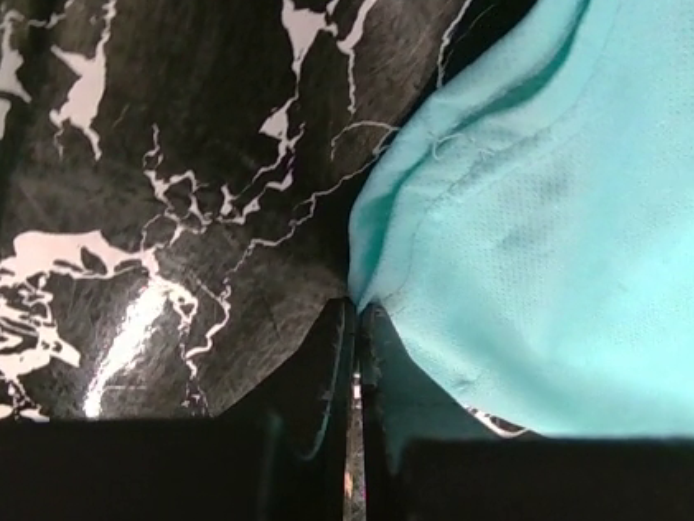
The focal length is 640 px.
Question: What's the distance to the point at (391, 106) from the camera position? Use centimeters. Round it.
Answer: Approx. 13 cm.

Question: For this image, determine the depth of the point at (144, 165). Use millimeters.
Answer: Approx. 131 mm.

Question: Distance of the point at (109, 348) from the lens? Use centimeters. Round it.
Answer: Approx. 16 cm.

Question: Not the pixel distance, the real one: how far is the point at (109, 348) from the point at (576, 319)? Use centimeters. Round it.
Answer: Approx. 13 cm.

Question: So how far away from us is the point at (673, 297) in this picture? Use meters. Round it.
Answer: Approx. 0.18 m.

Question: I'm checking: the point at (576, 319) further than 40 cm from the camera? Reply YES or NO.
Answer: NO.

